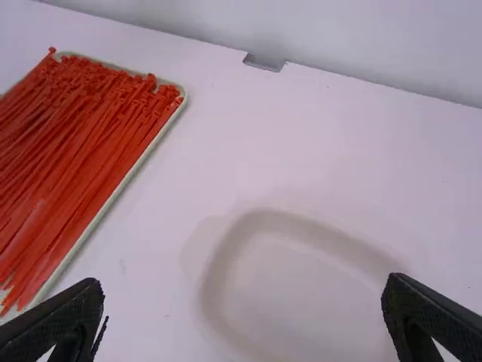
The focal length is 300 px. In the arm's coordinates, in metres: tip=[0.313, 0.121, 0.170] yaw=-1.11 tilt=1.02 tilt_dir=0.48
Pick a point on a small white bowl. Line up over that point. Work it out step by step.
Small white bowl: at (294, 286)
Going straight down, the gripper lands at: (252, 342)
Gap right in the image ≈ 0.042 m
Gap up in the image ≈ 0.048 m
Image right, in the arm's axes = (cos(yaw), sin(yaw)) = (cos(-1.11), sin(-1.11)) = (0.445, -0.896)
Image up, in the arm's axes = (-sin(yaw), cos(yaw)) = (0.896, 0.445)
Move = gap right * image right + gap up * image up = 0.042 * (0.445, -0.896) + 0.048 * (0.896, 0.445) = (0.062, -0.016) m
Target = tip + move = (0.313, 0.121) + (0.062, -0.016) = (0.375, 0.105) m
Length of the move = sqrt(0.062^2 + (-0.016)^2) = 0.064 m
Lined up already (within 0.02 m)? 0.064 >= 0.02, so no
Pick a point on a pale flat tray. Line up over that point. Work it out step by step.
Pale flat tray: at (101, 214)
Going straight down, the gripper lands at: (252, 342)
Gap right in the image ≈ -0.168 m
Gap up in the image ≈ 0.127 m
Image right, in the arm's axes = (cos(yaw), sin(yaw)) = (cos(-1.11), sin(-1.11)) = (0.445, -0.896)
Image up, in the arm's axes = (-sin(yaw), cos(yaw)) = (0.896, 0.445)
Move = gap right * image right + gap up * image up = -0.168 * (0.445, -0.896) + 0.127 * (0.896, 0.445) = (0.039, 0.207) m
Target = tip + move = (0.313, 0.121) + (0.039, 0.207) = (0.352, 0.328) m
Length of the move = sqrt(0.039^2 + 0.207^2) = 0.211 m
Lined up already (within 0.02 m)? 0.211 >= 0.02, so no
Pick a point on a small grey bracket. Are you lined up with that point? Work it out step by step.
Small grey bracket: at (263, 62)
Going straight down, the gripper lands at: (252, 342)
Gap right in the image ≈ 0.027 m
Gap up in the image ≈ 0.401 m
Image right, in the arm's axes = (cos(yaw), sin(yaw)) = (cos(-1.11), sin(-1.11)) = (0.445, -0.896)
Image up, in the arm's axes = (-sin(yaw), cos(yaw)) = (0.896, 0.445)
Move = gap right * image right + gap up * image up = 0.027 * (0.445, -0.896) + 0.401 * (0.896, 0.445) = (0.371, 0.154) m
Target = tip + move = (0.313, 0.121) + (0.371, 0.154) = (0.684, 0.275) m
Length of the move = sqrt(0.371^2 + 0.154^2) = 0.402 m
Lined up (within 0.02 m)? 0.402 >= 0.02, so no
